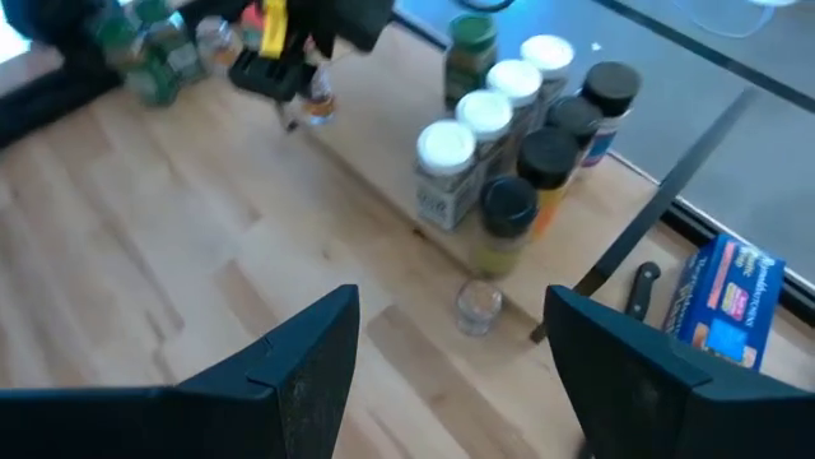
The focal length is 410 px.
How far does the TCP still need to travel forward to reach the level of the green lid at (471, 32)? Measure in cm. Reply in plain English.
The forward offset of the green lid at (471, 32) from the gripper's fingertips along the gripper's pointing direction is 32.7 cm.
Where is the green lid at (471, 32) vertically relative to where my hand is pointing, in the wrist camera image? Measure in cm. Reply in plain English.
In the tool frame, the up-or-down offset from the tool line to the green lid at (471, 32) is 9.4 cm up.
how far is the green lid at (471, 32) off the gripper centerline, left or right? Measure in cm. Reply in plain English.
The off-center distance of the green lid at (471, 32) from the gripper centerline is 4.1 cm right.
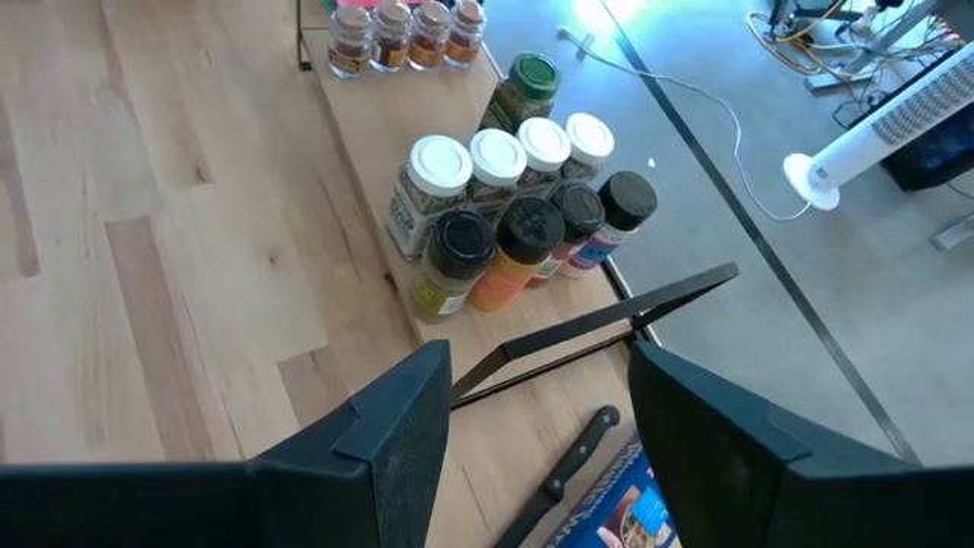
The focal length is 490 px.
How far does the TCP still need to travel forward to reach the level of the black knife at (571, 465)? Measure in cm. Reply in plain English.
The forward offset of the black knife at (571, 465) from the gripper's fingertips along the gripper's pointing direction is 24.8 cm.
Where is the black knife at (571, 465) vertically relative to where my hand is pointing, in the wrist camera image? Measure in cm. Reply in plain English.
In the tool frame, the up-or-down offset from the tool line to the black knife at (571, 465) is 24.9 cm down.
how far is the black knife at (571, 465) off the gripper centerline, left or right? Measure in cm. Reply in plain English.
The off-center distance of the black knife at (571, 465) from the gripper centerline is 5.4 cm right.
